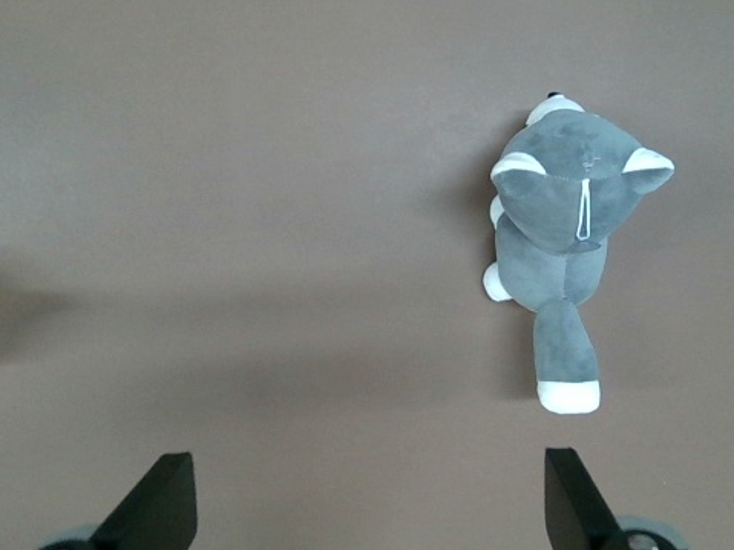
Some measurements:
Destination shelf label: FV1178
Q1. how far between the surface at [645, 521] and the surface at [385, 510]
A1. About 27.6 centimetres.

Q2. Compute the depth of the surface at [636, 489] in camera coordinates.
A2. About 61.7 centimetres.

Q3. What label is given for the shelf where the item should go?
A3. The shelf label is FV1178.

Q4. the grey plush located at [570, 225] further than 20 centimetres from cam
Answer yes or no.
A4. Yes.

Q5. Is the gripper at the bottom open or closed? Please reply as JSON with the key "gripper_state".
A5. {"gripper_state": "open"}

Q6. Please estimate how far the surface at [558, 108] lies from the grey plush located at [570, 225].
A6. About 10.8 centimetres.

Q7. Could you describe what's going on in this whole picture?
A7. A grey and white stuffed animal with pointed ears and a thick tail lies on a plain brownish-grey surface, towards the right side. Two dark gripper fingers poke in from the bottom edge. Nothing else is on the surface apart from some soft shadows.

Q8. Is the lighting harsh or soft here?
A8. The lighting is soft, with blurry-edged shadows on the surface.

